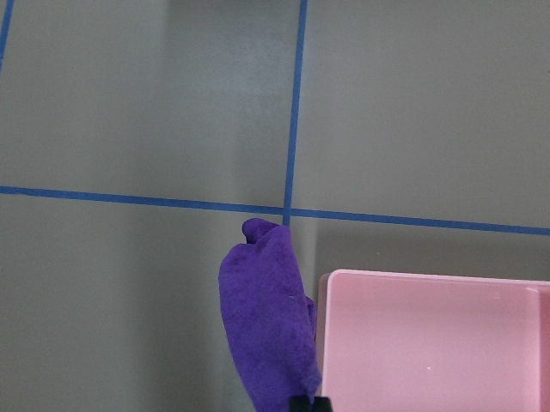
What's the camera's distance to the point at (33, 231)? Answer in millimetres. 506 millimetres
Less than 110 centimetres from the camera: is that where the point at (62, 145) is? yes
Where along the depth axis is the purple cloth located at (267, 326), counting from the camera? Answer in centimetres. 20.3 centimetres
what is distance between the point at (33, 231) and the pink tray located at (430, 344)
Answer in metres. 0.532 metres
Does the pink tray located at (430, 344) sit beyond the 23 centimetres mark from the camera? yes
